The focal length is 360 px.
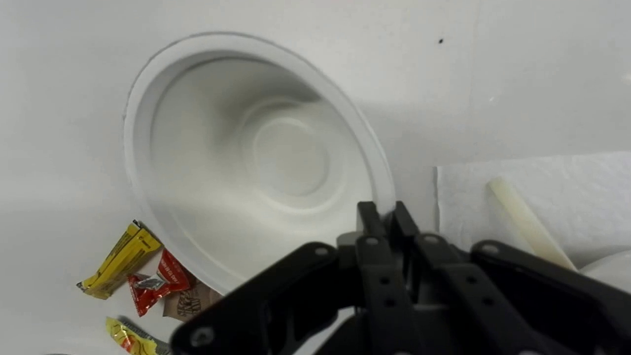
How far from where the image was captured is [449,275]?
0.10 m

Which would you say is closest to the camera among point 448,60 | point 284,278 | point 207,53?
point 284,278

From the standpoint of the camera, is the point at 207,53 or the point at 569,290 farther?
the point at 207,53

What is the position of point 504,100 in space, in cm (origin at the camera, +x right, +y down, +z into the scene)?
(9.8, -4.1, 19.1)

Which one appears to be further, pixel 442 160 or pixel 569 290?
pixel 442 160

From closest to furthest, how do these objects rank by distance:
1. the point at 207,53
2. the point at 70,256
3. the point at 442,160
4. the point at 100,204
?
the point at 207,53 < the point at 442,160 < the point at 100,204 < the point at 70,256

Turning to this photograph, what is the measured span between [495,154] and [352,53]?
0.320 feet

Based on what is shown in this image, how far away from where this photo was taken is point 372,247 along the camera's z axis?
123 millimetres

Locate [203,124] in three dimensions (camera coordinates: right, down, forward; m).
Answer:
(-0.065, -0.031, 0.206)

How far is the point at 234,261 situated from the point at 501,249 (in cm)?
15.7

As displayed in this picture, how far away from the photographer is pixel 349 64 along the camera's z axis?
206 millimetres

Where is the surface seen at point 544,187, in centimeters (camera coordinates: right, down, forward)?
(12.6, 0.5, 20.0)

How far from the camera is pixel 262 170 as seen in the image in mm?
230

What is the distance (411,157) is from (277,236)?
9.7 centimetres

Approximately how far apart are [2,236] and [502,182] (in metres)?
0.44

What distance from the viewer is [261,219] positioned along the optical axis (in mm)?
233

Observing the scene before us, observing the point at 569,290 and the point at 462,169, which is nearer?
the point at 569,290

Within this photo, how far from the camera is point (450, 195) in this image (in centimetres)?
21.7

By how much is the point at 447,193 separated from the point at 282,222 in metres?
0.10

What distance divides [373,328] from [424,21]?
0.16m

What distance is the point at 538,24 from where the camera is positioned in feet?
0.57

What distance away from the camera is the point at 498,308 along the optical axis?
0.282ft

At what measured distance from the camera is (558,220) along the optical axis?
20.4 centimetres
